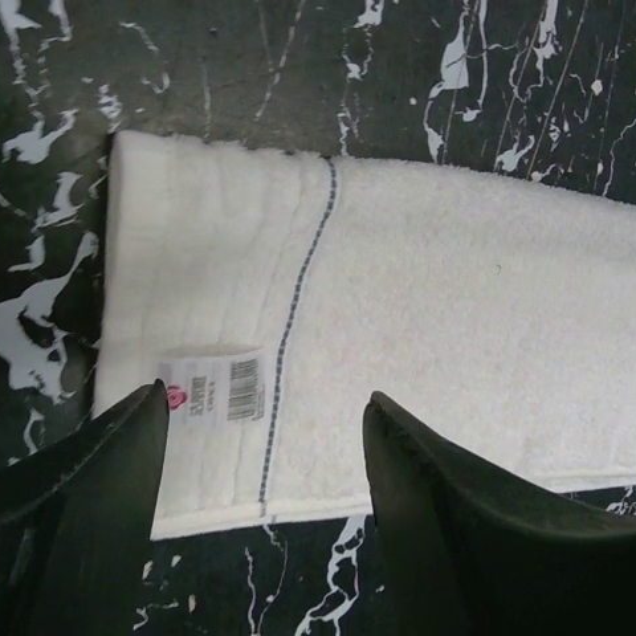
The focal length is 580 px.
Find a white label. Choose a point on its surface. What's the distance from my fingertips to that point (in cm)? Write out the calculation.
Where the fingertips would meet: at (261, 396), depth ≈ 14.9 cm
White label: at (215, 383), depth ≈ 21.1 cm
Forward = object depth - fingertip depth = 21.1 - 14.9 = 6.2 cm
Right of the fingertips ≈ -1.8 cm
Down from the fingertips ≈ 0.3 cm
Straight-line distance = √(forward² + right² + down²) = √(6.2² + (-1.8)² + 0.3²) = 6.5 cm
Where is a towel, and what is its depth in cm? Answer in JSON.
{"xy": [600, 337], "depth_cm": 28.6}
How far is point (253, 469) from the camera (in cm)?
23.0
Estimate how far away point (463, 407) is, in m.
0.269
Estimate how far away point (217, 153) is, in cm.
17.8
